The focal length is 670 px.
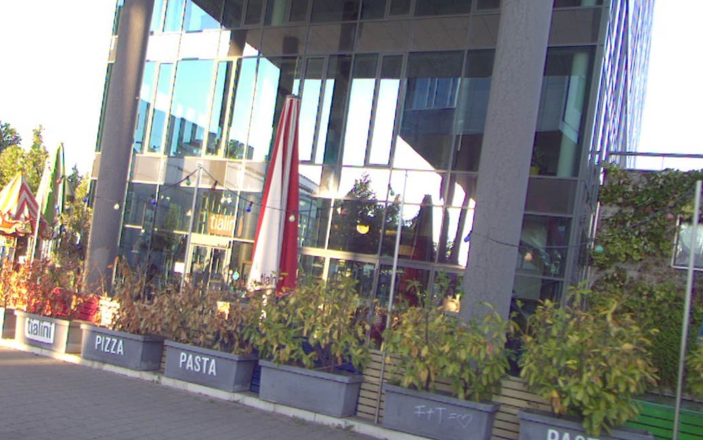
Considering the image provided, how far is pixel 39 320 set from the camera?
27.2ft

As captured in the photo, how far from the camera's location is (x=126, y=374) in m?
7.68

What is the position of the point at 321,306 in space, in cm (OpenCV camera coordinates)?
(-33, 90, 720)

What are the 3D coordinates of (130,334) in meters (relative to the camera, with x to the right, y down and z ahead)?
(-2.67, 1.33, 7.73)

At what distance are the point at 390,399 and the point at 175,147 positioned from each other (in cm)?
1390

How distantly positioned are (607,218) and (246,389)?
14.4 meters

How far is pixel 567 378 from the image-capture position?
19.7 ft

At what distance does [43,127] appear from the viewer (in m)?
30.8

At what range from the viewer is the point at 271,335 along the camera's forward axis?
7.01 metres

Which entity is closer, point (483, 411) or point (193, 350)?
point (483, 411)

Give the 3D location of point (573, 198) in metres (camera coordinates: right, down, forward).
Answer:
(4.47, -0.39, 14.75)

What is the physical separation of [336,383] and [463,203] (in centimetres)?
932

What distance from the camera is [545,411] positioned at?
646 cm

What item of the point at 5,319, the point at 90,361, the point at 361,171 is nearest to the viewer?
the point at 90,361

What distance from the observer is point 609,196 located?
19321mm

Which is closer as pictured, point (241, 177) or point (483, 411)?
point (483, 411)

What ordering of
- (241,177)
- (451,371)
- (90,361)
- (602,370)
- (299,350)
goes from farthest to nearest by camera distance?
(241,177), (90,361), (299,350), (451,371), (602,370)

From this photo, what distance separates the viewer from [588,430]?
591cm

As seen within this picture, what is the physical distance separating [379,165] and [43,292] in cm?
941

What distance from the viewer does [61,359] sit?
8.08m

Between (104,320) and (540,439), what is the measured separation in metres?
5.33

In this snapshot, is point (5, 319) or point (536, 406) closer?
point (536, 406)

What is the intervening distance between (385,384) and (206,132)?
12695 mm
